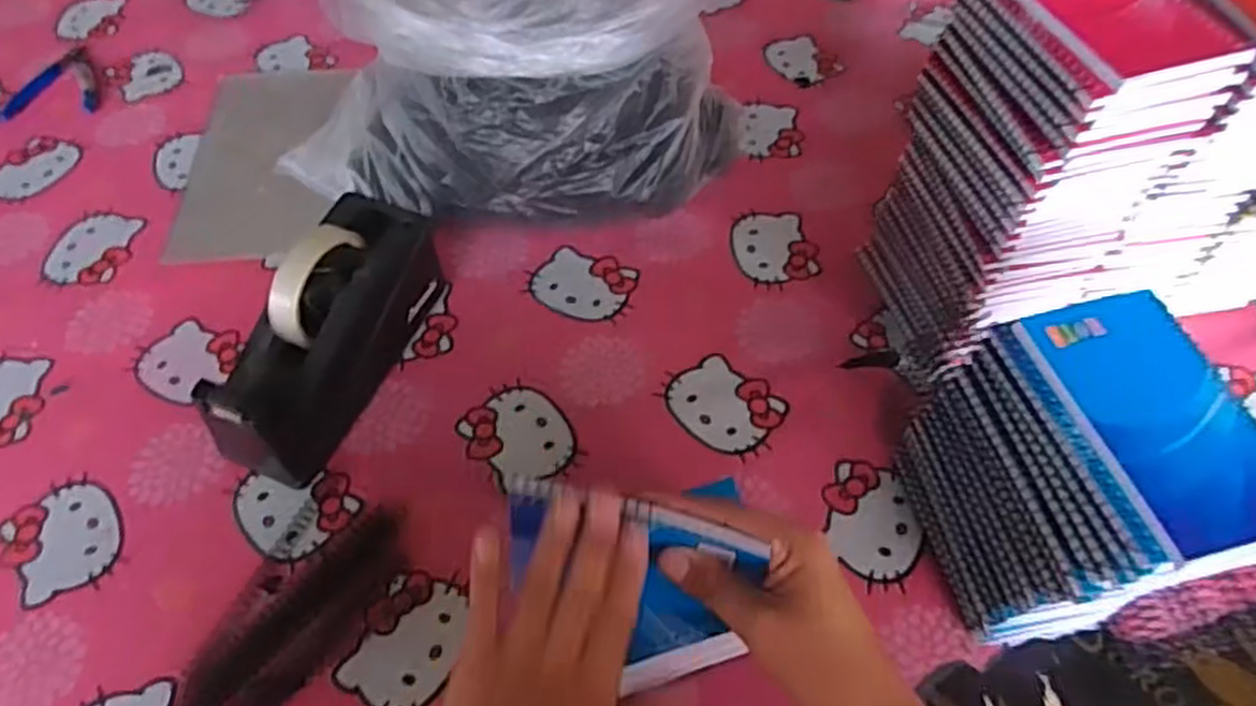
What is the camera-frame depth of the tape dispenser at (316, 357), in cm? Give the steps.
Opposite edges: (414, 212), (237, 464)
Real span across the line of sight ≈ 22.7 cm
Span in the image = √((414 − 237)² + (464 − 212)²) = 308 px
Focal length ≈ 790 px
Distance = focal length × real span / span in the image = 790 × 22.7 / 308 = 58.2 cm
